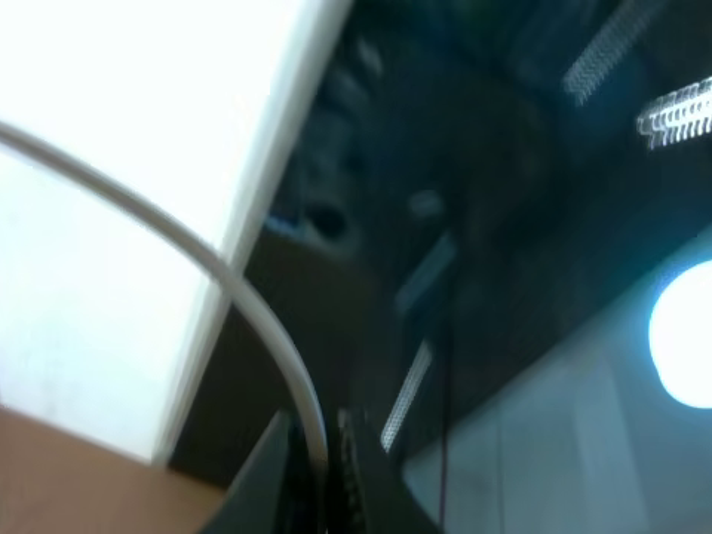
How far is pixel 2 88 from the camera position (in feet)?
1.568

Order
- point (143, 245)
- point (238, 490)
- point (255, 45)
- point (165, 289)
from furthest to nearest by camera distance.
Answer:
point (165, 289) > point (143, 245) > point (255, 45) > point (238, 490)

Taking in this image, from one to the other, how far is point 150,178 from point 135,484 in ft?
2.572

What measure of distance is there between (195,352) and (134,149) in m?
0.348

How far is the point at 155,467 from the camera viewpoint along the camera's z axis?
3.402ft

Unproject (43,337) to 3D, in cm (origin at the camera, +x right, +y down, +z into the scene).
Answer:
(-53.1, 12.0, 77.7)

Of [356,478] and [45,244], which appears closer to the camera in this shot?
[356,478]

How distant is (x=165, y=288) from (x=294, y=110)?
327 mm

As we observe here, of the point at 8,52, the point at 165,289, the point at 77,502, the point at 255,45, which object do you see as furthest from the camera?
the point at 77,502

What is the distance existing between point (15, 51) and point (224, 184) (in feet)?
0.785

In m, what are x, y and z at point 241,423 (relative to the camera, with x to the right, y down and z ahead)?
(-0.232, 0.314, 0.951)

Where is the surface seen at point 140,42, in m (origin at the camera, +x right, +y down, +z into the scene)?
(-0.197, -0.205, 0.423)

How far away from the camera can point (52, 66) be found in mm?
452

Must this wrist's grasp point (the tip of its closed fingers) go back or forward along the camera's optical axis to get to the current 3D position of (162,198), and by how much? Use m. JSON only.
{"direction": "forward", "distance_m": 0.441}

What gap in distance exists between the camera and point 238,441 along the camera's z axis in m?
0.992

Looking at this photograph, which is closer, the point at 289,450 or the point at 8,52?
the point at 289,450

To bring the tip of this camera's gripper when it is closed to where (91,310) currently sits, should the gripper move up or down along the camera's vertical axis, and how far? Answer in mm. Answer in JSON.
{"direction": "down", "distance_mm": 33}

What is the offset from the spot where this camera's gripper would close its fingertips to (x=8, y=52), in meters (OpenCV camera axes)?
(-0.338, -0.247, 0.356)

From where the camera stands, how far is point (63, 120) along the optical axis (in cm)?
49.0

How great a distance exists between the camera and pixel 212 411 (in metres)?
0.938

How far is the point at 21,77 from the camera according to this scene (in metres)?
0.466

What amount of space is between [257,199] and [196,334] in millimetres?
278

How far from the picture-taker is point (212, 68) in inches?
16.94

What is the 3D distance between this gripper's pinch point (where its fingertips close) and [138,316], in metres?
0.675

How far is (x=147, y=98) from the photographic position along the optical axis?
459 mm

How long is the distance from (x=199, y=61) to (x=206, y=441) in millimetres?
824

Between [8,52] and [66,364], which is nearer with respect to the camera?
[8,52]
